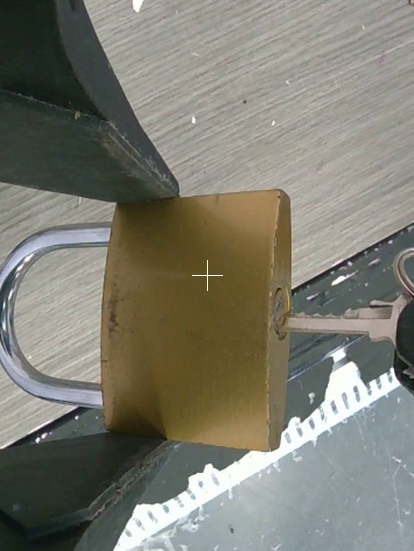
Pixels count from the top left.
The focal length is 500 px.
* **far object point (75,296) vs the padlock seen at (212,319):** Point (75,296).
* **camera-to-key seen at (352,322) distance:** 12 cm.
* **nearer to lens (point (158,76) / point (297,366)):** Point (158,76).
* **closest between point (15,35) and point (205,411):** Point (15,35).
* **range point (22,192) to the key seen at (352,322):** 21 cm.
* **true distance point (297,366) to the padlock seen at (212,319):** 26 cm.
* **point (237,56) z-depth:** 29 cm.
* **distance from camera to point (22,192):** 28 cm.
